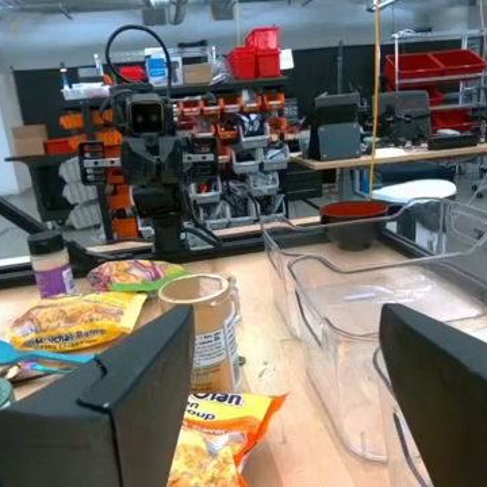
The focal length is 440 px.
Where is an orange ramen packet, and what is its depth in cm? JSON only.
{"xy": [225, 421], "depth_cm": 30.4}
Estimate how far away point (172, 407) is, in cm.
8.6
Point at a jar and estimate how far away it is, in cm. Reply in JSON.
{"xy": [50, 264], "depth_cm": 51.0}
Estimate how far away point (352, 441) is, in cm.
31.2
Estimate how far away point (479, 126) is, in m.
2.772
